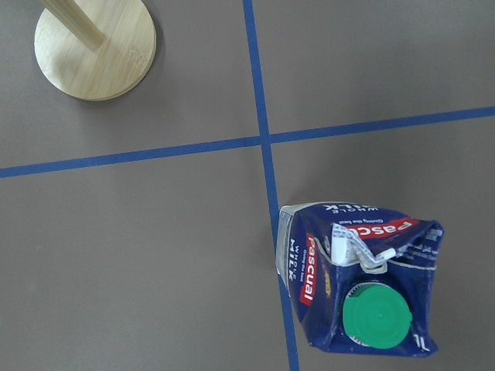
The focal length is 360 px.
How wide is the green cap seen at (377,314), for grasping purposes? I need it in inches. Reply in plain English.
About 1.3 in, judging by the image.
